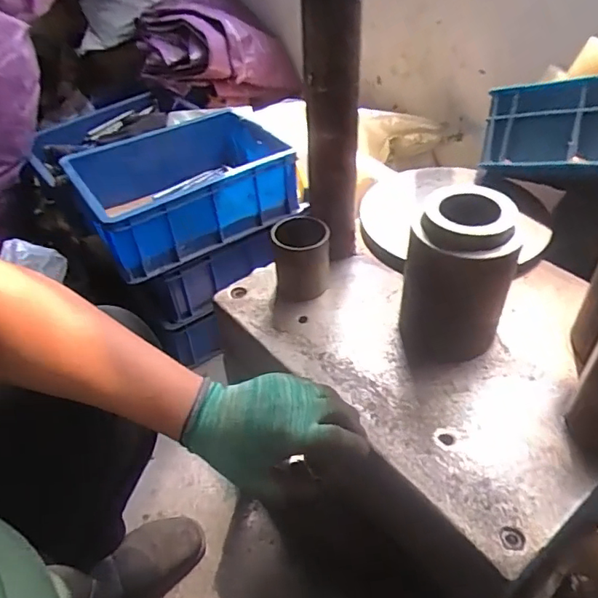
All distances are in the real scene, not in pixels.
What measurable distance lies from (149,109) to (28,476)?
1022 millimetres

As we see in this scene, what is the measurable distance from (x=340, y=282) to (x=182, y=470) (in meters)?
0.523

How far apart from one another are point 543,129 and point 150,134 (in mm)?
787

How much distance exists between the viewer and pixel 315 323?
2.119 ft

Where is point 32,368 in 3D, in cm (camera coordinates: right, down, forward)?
(-23.8, 6.2, 46.5)

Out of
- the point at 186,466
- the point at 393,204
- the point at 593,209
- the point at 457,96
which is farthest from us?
the point at 457,96

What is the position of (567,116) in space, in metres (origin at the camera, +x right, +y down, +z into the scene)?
(0.362, -0.246, 0.703)

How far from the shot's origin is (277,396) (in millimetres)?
477

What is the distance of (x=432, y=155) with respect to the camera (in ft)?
3.888

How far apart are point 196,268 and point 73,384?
0.581m

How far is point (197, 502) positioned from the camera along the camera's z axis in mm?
940

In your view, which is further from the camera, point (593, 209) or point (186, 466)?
point (186, 466)

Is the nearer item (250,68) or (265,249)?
(265,249)

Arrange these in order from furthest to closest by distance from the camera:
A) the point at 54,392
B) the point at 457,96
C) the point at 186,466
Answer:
1. the point at 457,96
2. the point at 186,466
3. the point at 54,392

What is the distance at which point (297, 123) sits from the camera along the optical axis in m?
1.274

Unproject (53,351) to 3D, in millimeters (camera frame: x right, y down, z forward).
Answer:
(-216, 46, 460)

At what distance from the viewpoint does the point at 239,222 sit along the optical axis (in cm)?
103.0

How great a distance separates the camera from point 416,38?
1085 mm

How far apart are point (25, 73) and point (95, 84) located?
543 millimetres

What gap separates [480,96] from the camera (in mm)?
1251

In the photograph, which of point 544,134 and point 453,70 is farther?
point 453,70

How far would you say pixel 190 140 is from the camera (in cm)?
113.1

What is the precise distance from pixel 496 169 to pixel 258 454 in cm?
57.3
